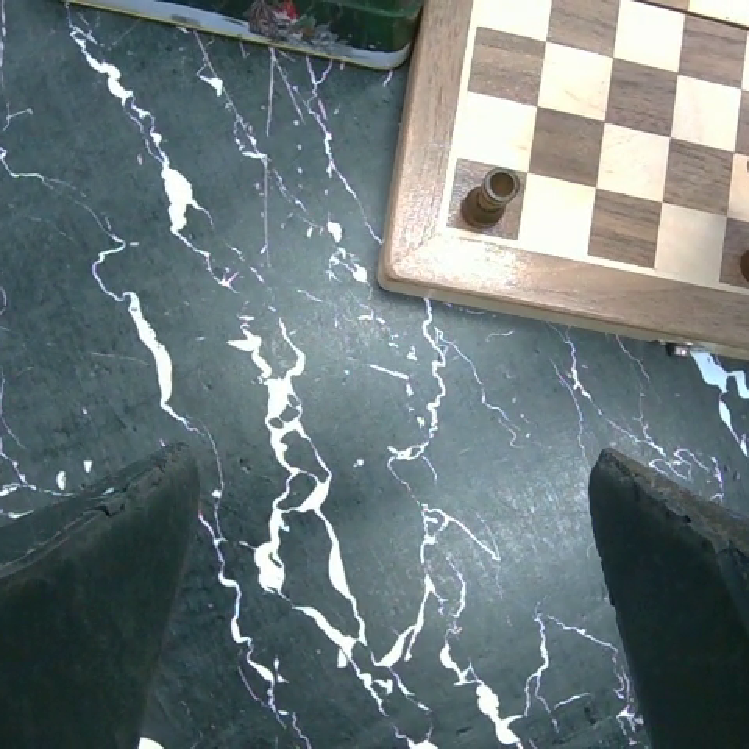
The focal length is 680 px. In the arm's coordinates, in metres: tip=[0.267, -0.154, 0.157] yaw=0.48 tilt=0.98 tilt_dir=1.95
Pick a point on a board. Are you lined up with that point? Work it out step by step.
Board: at (620, 97)
Going straight down, the gripper lands at: (348, 452)
Offset right in the picture ≈ 0.114 m
Offset up in the picture ≈ 0.152 m
Picture right, in the arm's axes = (cos(yaw), sin(yaw)) = (cos(0.48), sin(0.48)) = (0.887, 0.462)
Picture up, in the arm's axes = (-sin(yaw), cos(yaw)) = (-0.462, 0.887)
Move = offset right · picture right + offset up · picture up = 0.114 · (0.887, 0.462) + 0.152 · (-0.462, 0.887) = (0.031, 0.187) m
Target = tip + move = (0.267, -0.154) + (0.031, 0.187) = (0.298, 0.033) m
Length of the move = √(0.031² + 0.187²) = 0.190 m
Lined up (within 0.02 m)? 0.190 ≥ 0.02, so no
